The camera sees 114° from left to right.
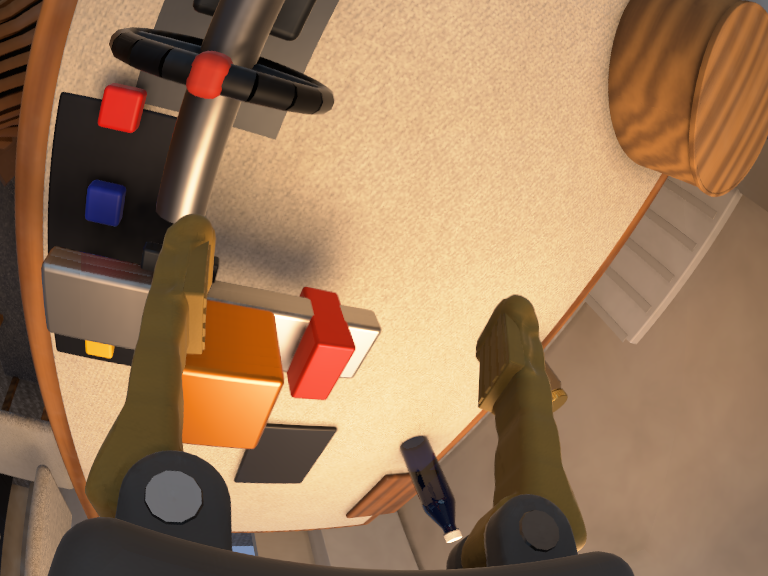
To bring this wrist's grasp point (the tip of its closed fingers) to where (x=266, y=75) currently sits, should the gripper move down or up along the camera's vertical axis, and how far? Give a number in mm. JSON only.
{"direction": "up", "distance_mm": 75}

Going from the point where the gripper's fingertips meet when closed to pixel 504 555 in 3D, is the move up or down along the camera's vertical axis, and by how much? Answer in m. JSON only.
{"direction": "down", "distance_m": 0.046}

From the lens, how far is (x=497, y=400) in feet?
0.372

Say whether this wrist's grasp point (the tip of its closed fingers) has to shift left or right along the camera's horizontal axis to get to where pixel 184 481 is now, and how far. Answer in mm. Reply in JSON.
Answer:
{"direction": "left", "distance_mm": 21}

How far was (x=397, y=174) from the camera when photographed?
42.2 cm

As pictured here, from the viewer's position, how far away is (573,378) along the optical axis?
192.7cm

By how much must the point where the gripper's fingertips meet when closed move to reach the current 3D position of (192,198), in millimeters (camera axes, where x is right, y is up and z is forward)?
(-84, 44, 34)

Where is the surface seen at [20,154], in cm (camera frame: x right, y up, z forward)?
(-38.3, 14.1, 26.1)

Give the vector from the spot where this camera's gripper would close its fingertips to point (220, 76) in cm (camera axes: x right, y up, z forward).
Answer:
(-4.4, 6.9, -3.0)

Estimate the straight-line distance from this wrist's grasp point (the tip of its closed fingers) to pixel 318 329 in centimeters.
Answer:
21.4

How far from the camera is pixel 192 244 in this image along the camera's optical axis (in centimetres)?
10.4

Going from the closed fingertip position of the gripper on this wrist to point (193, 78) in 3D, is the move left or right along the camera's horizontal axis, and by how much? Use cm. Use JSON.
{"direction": "left", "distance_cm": 5.2}

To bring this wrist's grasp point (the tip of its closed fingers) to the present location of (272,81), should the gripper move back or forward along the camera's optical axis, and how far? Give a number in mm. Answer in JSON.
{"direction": "back", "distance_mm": 17}

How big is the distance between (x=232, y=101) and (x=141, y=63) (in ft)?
0.179

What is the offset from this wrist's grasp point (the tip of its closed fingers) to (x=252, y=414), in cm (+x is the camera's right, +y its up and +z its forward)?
(-9.0, -9.6, 13.6)

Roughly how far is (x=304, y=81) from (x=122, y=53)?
0.281ft

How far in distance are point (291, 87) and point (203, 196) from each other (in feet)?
0.261

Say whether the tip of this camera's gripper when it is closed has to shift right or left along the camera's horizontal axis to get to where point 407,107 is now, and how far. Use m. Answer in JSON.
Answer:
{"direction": "right", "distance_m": 0.034}

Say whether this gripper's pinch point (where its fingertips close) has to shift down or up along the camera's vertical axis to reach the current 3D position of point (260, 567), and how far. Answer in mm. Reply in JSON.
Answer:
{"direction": "down", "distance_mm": 32}

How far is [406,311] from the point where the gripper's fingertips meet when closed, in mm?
430
